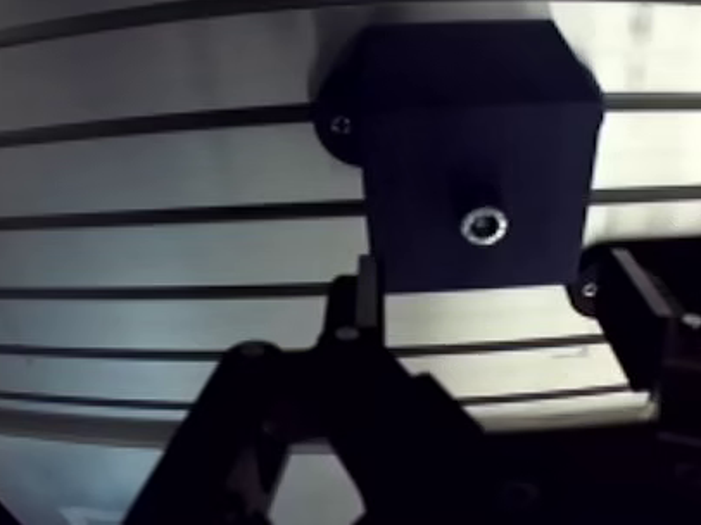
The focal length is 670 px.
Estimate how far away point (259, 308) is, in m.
0.341
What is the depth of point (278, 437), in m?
0.125
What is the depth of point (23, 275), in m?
0.331
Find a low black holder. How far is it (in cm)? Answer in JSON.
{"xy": [460, 102], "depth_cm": 19.5}
